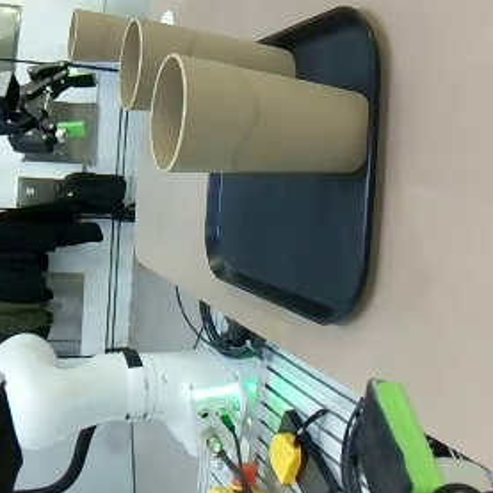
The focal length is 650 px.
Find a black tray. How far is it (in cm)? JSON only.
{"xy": [287, 234], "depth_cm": 61.4}
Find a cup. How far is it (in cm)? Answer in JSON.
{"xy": [225, 118], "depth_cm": 43.2}
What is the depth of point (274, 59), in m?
0.602
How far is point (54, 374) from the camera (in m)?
0.917
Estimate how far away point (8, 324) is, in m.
3.847
